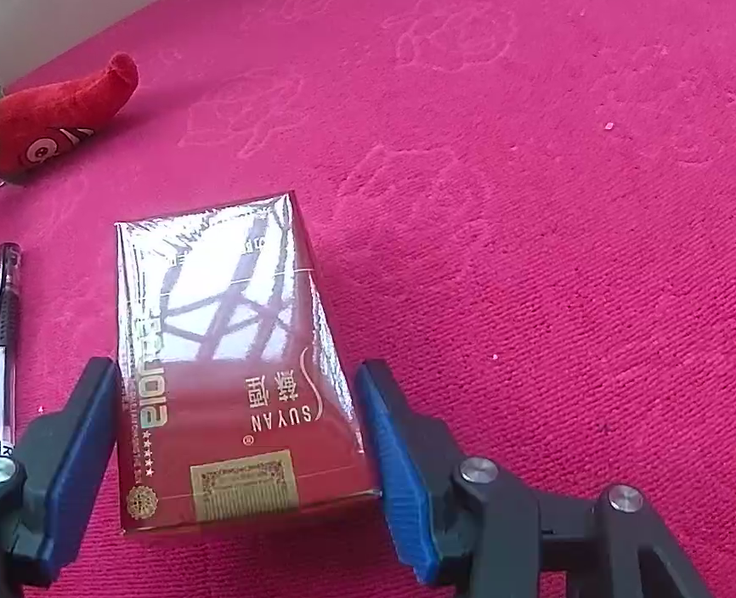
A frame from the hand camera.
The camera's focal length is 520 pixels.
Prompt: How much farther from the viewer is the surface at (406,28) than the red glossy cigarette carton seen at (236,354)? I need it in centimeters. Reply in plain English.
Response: The surface at (406,28) sits 11.6 centimetres further back.

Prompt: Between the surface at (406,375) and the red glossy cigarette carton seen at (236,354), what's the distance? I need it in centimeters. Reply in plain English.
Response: Straight line: 4.7 centimetres.

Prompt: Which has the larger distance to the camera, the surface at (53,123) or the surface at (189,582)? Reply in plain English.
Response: The surface at (53,123) lies farther out.

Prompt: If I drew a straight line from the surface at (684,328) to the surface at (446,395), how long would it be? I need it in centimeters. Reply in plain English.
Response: Roughly 6.6 centimetres in a straight line.

